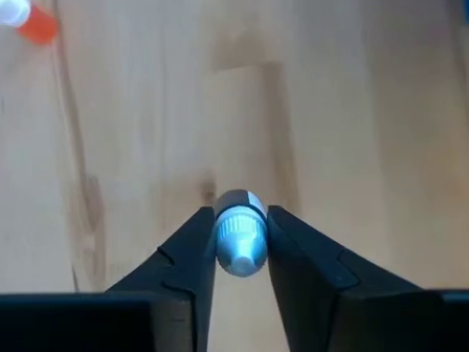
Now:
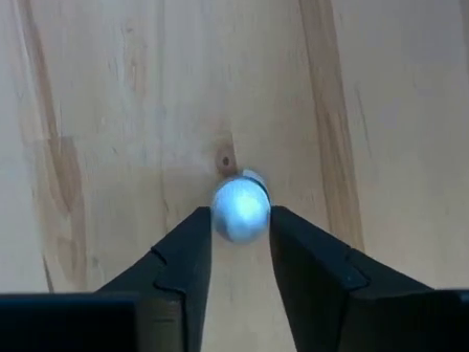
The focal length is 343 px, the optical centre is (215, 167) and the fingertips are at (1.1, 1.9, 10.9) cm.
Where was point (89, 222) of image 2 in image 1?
[109, 238]
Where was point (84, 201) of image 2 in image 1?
[105, 222]
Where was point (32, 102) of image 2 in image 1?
[68, 151]
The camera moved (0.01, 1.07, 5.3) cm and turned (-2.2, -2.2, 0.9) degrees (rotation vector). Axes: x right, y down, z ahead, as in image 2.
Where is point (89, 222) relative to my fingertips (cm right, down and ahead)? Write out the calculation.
Same point in image 1: (109, 238)
Lens distortion: small
Corrected for the turn = (109, 238) rotated by (2.2, 2.2, -0.9) degrees = (125, 225)
Disparity in x = 125 − 89 = 36 px
Pixels from centre = 125 − 215 = -90 px
Depth = (focal length × move right − pixels from centre × move ahead) / disparity = (343 × 0.01 − (-90) × 5.3) / 36 = (3.43 − (-477)) / 36 = 480.43 / 36 = 13.3 cm
Right of the camera = (x − centre x) × depth / focal length = (89 − 215) × 13.3 / 343 = -4.9 cm
Down from the camera = (y − centre y) × depth / focal length = (222 − 167) × 13.3 / 343 = 2.1 cm
From the fingertips = (right, down, depth) − fingertips = (-4.9, 2.1, 13.3) − (1.1, 1.9, 10.9) = (-6.0, 0.2, 2.4) cm
Would closing now pinch that exact spot? no
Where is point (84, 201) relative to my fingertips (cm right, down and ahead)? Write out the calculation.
Same point in image 1: (105, 222)
Lens distortion: small
Corrected for the turn = (105, 222) rotated by (2.2, 2.2, -0.9) degrees = (121, 210)
Disparity in x = 121 − 84 = 37 px
Pixels from centre = 121 − 215 = -94 px
Depth = (focal length × move right − pixels from centre × move ahead) / disparity = (343 × 0.01 − (-94) × 5.3) / 37 = (3.43 − (-498.2)) / 37 = 501.63 / 37 = 13.6 cm
Right of the camera = (x − centre x) × depth / focal length = (84 − 215) × 13.6 / 343 = -5.2 cm
Down from the camera = (y − centre y) × depth / focal length = (201 − 167) × 13.6 / 343 = 1.3 cm
From the fingertips = (right, down, depth) − fingertips = (-5.2, 1.3, 13.6) − (1.1, 1.9, 10.9) = (-6.3, -0.6, 2.7) cm
Would closing now pinch that exact spot? no
